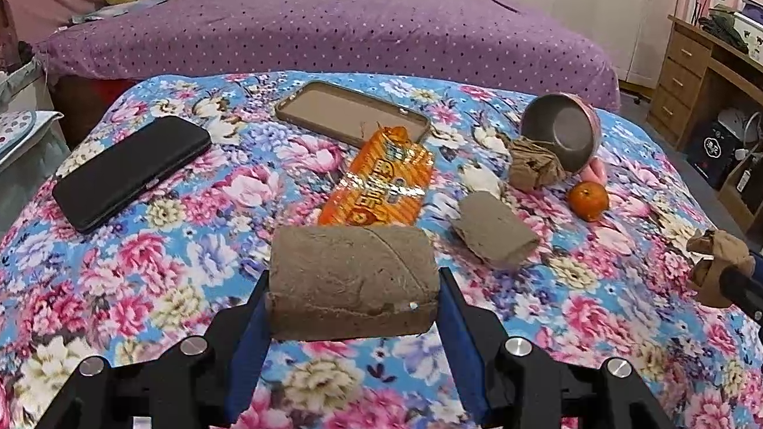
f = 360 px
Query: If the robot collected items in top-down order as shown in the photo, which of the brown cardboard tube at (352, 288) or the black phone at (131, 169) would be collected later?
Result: The brown cardboard tube
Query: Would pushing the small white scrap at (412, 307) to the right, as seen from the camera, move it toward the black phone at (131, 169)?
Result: No
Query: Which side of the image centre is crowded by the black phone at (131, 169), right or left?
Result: Left
